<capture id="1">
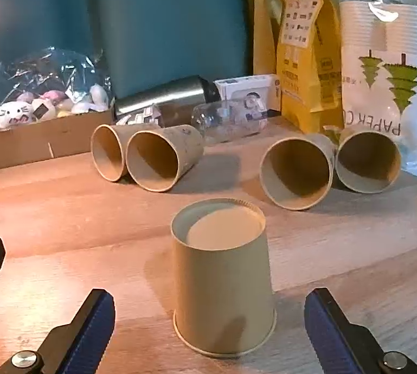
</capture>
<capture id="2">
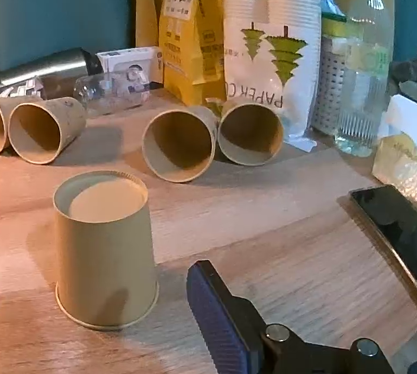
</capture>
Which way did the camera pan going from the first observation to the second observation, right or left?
right
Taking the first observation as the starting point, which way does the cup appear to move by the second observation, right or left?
left
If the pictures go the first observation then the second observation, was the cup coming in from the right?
yes
